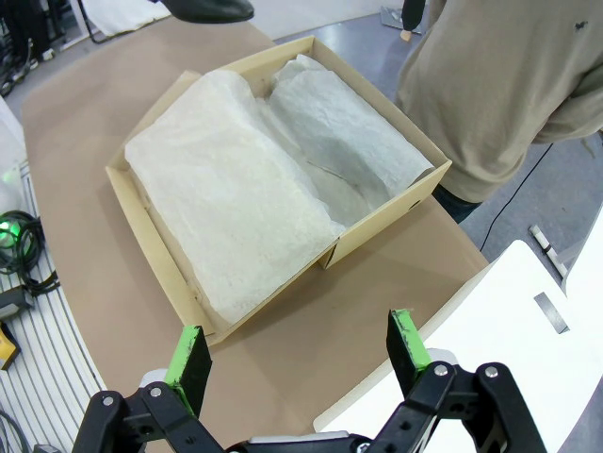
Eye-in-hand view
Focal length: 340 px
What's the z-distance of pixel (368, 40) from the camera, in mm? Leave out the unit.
2213
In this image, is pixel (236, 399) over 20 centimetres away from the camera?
Yes
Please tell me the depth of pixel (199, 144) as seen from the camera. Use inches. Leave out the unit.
18.1
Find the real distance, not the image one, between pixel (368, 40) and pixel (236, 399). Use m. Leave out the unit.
2.514
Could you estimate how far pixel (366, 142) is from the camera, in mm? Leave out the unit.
477
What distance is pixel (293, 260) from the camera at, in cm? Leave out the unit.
38.8
